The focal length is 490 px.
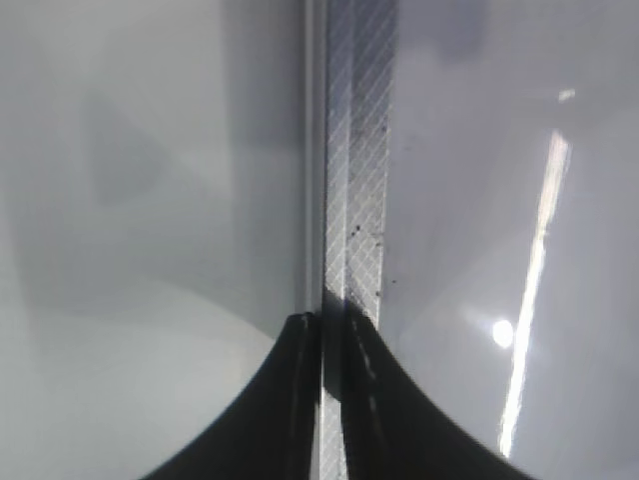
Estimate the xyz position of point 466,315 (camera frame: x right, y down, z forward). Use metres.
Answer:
(0.038, 0.024, 0.127)

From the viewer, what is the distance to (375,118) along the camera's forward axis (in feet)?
0.32

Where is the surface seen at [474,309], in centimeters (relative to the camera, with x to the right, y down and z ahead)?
(4.0, 2.2, 12.7)

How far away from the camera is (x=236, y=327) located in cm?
12.4

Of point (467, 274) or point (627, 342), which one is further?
point (627, 342)

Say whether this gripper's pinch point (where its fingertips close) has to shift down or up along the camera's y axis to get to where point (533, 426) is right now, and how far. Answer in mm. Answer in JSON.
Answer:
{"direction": "down", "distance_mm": 29}

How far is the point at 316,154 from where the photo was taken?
0.10 metres

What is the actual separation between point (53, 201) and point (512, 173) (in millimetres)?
101

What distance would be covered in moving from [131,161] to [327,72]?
0.04 meters

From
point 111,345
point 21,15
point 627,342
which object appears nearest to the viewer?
point 21,15

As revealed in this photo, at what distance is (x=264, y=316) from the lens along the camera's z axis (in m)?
0.13

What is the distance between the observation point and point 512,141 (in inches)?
4.47

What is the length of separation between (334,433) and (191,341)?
41 millimetres

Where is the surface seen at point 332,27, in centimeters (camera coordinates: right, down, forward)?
(0.2, -3.6, 9.1)

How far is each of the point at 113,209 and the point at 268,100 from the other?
4.1 centimetres

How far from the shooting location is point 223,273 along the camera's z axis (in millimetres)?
119

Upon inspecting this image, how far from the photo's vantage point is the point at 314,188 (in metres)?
0.11

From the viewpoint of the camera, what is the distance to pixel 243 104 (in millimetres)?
107

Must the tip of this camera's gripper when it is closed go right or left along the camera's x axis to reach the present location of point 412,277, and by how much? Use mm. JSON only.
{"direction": "right", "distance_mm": 20}

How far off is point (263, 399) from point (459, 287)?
0.06 metres

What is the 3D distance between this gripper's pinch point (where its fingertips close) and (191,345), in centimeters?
3.4

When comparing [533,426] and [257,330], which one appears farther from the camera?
[533,426]

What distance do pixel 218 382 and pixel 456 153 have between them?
8.3 centimetres

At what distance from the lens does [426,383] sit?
13.2cm

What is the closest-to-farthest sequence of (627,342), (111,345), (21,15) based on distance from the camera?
1. (21,15)
2. (111,345)
3. (627,342)

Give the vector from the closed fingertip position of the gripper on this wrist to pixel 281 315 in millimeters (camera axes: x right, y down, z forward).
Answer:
(-12, -8, 7)

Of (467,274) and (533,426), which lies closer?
(467,274)
